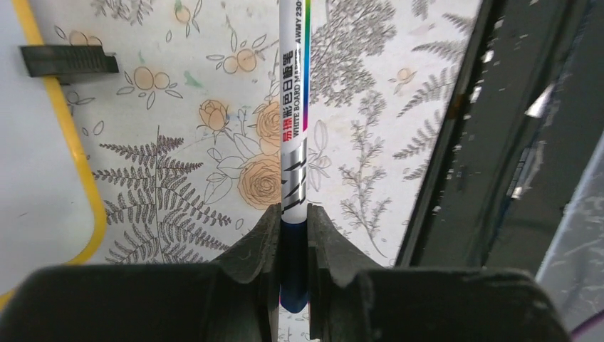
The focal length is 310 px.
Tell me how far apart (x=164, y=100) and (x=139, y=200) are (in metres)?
0.068

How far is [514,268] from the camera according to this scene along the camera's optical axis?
0.267 metres

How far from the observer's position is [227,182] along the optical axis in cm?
20.6

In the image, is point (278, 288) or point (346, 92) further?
point (346, 92)

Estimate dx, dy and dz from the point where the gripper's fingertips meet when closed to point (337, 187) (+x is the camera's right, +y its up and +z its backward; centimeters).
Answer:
(2.6, 0.9, -7.1)

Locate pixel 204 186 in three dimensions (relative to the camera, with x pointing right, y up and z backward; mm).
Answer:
(-66, -8, -204)

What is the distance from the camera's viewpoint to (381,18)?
0.188m

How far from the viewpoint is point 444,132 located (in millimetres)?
220

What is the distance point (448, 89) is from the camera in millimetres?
210

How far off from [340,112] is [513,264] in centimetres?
20.9

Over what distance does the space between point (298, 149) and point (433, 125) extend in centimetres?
14.7

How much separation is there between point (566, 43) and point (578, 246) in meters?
0.180

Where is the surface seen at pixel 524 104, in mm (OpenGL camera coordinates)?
(161, 51, -221)

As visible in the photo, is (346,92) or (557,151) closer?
(346,92)

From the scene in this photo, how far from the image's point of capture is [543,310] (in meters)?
0.032

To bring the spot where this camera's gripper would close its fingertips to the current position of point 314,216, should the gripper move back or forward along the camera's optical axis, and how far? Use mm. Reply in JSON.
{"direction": "back", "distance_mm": 29}

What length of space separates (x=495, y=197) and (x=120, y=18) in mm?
285

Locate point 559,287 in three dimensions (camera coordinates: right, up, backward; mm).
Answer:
(241, -107, -285)

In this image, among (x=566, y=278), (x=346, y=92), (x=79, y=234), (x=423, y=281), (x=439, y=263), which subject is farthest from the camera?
(x=566, y=278)

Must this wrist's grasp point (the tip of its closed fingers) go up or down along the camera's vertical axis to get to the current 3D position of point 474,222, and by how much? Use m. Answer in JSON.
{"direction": "down", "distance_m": 0.020}

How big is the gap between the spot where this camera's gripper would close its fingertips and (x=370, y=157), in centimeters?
8.9

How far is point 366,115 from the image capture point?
8.13 inches

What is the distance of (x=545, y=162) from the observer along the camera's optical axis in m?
0.237

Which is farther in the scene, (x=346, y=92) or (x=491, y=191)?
(x=491, y=191)

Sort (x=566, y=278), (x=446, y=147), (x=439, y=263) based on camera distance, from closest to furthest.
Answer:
(x=446, y=147) < (x=439, y=263) < (x=566, y=278)

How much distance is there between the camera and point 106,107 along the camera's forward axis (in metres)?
0.180

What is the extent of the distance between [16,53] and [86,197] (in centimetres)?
7.4
